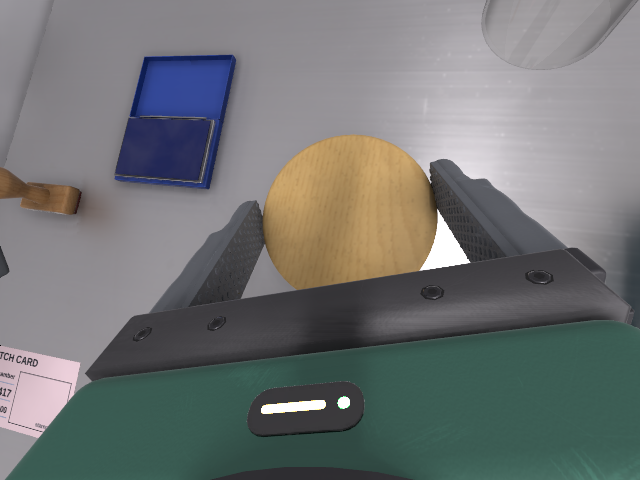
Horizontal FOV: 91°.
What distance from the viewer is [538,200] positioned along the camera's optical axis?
24.9cm

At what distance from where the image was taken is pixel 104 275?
324mm

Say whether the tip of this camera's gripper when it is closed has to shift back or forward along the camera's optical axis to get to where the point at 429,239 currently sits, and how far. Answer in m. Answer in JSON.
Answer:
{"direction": "back", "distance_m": 0.019}

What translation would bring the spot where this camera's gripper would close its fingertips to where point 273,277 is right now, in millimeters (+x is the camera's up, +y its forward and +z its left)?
(-57, 101, 56)

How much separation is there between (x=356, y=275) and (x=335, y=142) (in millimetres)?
79

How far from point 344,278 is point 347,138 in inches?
3.21

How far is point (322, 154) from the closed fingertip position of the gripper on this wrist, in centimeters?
3.0

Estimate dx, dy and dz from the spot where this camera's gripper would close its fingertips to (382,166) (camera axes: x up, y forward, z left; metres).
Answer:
(0.018, -0.007, -0.022)

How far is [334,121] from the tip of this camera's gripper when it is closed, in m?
0.145

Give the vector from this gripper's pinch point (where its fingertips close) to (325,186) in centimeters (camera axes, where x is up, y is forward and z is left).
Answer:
(0.8, -0.2, 1.0)

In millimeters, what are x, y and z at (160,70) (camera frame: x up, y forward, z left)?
(190, 352, 178)

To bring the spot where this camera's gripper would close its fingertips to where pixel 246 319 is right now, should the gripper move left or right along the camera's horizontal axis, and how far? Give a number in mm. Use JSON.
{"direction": "left", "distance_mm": 31}

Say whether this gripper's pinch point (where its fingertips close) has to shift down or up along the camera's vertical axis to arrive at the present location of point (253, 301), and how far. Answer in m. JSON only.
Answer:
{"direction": "down", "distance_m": 0.039}

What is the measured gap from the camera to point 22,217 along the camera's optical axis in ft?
1.184

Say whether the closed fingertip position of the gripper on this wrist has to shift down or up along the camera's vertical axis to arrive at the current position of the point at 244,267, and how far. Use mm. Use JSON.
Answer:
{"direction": "down", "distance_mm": 36}

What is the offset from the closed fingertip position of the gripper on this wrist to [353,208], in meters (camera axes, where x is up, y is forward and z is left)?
(-0.005, -0.008, -0.005)

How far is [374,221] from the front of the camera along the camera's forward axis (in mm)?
172

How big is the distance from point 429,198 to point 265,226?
94 millimetres

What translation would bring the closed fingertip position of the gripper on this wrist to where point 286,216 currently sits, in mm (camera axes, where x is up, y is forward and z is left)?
(-9, 0, 33)

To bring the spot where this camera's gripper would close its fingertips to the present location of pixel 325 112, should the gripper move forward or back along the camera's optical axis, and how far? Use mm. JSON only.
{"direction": "forward", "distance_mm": 118}
